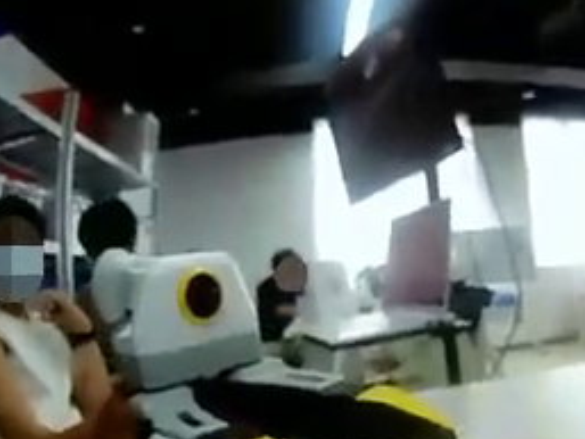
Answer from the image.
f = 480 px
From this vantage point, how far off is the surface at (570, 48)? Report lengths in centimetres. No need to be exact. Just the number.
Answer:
361
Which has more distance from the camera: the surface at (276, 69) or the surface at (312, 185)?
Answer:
surface at (312, 185)
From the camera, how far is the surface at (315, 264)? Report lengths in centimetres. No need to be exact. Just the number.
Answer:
255
